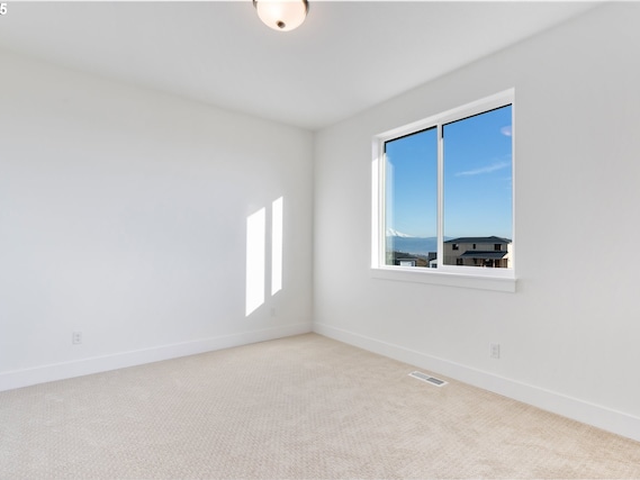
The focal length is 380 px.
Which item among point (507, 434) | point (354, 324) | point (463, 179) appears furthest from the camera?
point (354, 324)

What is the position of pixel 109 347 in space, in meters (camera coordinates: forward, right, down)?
(3.36, -1.85, 0.95)

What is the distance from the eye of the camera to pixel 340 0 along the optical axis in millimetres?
2349

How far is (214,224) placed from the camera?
3.99m

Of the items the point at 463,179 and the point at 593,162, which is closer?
the point at 593,162

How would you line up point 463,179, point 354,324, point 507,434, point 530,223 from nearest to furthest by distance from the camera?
point 507,434, point 530,223, point 463,179, point 354,324

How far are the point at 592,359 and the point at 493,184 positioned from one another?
143 cm

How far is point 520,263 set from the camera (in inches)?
111

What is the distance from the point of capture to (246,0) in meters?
2.35

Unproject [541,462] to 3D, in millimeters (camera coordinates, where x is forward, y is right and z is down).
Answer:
(2042, 1172, 1179)

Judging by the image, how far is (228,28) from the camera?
2.63m

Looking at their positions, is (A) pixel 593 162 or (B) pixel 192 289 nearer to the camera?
(A) pixel 593 162

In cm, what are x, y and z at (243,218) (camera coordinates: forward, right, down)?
(421, -84, -23)

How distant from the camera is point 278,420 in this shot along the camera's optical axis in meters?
2.45

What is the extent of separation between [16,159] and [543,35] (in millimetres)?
4003

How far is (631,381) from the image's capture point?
2.30 meters

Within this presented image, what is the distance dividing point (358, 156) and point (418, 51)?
1.46 m

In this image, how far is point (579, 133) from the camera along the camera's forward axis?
2.51 metres

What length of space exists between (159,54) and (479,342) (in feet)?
11.0

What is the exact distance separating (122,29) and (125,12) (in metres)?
0.21

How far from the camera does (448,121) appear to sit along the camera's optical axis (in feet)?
11.4

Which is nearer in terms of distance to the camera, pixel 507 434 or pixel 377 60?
pixel 507 434

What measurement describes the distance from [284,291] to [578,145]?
10.5ft
